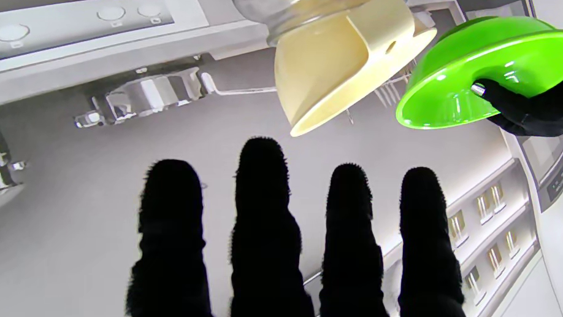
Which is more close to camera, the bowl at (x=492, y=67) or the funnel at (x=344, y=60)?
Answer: funnel
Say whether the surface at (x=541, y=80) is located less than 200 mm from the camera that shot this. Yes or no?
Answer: No
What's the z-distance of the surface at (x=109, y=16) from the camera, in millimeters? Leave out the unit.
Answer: 444
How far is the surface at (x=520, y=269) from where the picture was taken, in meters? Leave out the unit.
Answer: 0.731
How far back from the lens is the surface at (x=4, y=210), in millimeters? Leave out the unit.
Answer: 384
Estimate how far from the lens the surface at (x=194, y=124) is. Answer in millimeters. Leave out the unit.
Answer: 456
